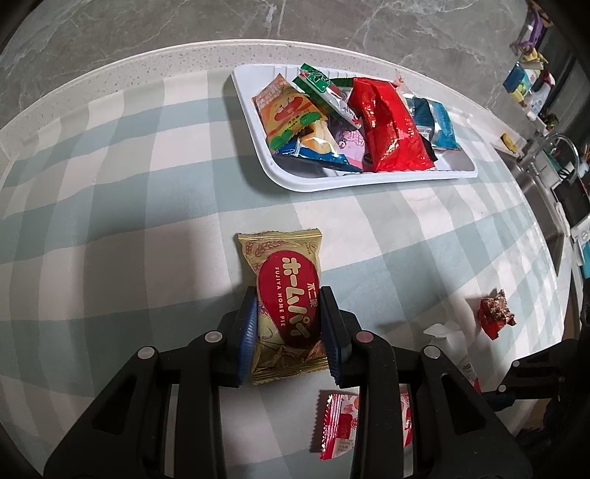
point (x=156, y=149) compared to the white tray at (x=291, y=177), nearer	The white tray at (x=291, y=177)
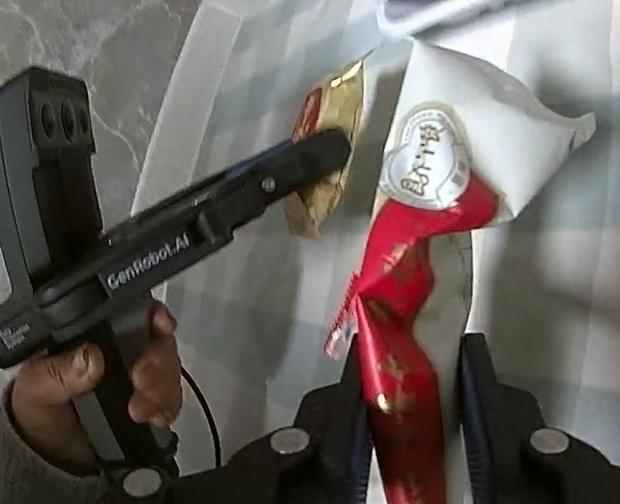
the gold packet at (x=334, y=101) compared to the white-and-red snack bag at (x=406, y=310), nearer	The white-and-red snack bag
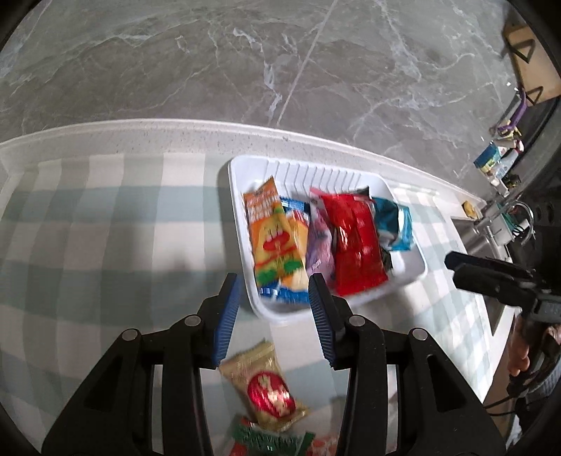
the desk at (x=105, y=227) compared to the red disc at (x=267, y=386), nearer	The red disc
